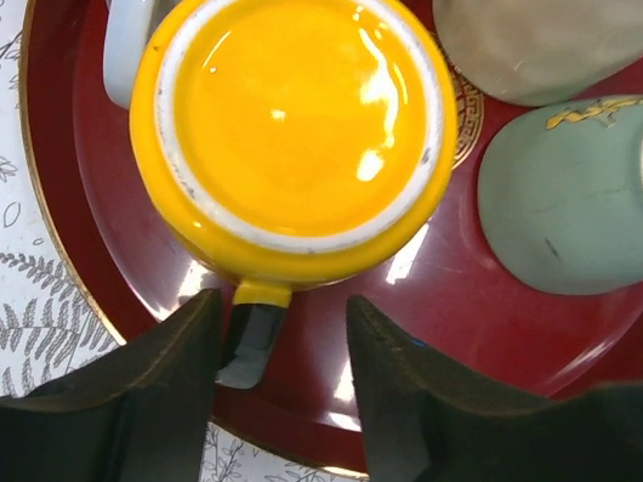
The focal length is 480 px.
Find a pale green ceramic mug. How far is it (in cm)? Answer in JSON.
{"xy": [581, 180], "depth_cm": 16.3}
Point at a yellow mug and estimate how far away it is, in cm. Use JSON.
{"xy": [292, 107], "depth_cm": 11.2}
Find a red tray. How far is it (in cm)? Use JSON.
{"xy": [548, 344], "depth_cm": 20.5}
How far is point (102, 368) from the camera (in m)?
0.085
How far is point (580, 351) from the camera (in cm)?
20.6
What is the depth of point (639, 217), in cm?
15.2
